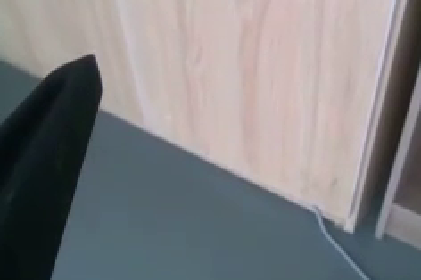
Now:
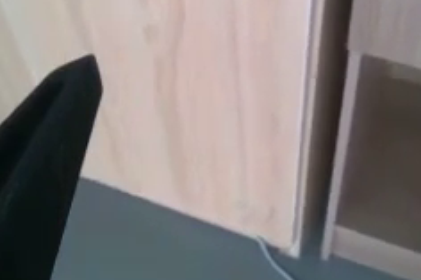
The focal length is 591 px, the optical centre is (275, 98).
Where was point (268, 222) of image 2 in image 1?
[328, 193]
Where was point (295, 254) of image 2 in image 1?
[350, 229]
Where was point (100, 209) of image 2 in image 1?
[170, 170]
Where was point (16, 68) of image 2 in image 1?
[110, 24]
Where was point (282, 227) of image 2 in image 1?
[341, 200]
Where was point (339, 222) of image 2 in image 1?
[397, 200]
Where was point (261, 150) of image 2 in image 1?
[332, 118]
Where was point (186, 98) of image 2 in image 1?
[266, 62]
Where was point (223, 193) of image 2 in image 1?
[289, 160]
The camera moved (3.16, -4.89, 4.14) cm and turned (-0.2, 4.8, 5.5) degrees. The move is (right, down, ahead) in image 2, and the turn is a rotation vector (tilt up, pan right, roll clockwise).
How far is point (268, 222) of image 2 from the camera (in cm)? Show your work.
Match in image 1: (328, 193)
Lens distortion: small
Without the rotation = (328, 193) rotated by (0.2, -4.8, -5.5) degrees = (287, 187)
Parallax in y = 187 - 222 = -35 px
Pixels from centre = 187 - 98 = 89 px
Depth = (focal length × move down - pixels from centre × move ahead) / parallax = (591 × (-4.89) - 89 × 4.14) / (-35) = (-2889.99 - 368.46) / (-35) = -3258.45 / (-35) = 93.1 cm
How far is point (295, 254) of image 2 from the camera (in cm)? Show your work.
Match in image 1: (350, 229)
Lens distortion: small
Without the rotation = (350, 229) rotated by (0.2, -4.8, -5.5) degrees = (312, 220)
Parallax in y = 220 - 254 = -34 px
Pixels from centre = 220 - 98 = 122 px
Depth = (focal length × move down - pixels from centre × move ahead) / parallax = (591 × (-4.89) - 122 × 4.14) / (-34) = (-2889.99 - 505.08) / (-34) = -3395.07 / (-34) = 99.9 cm
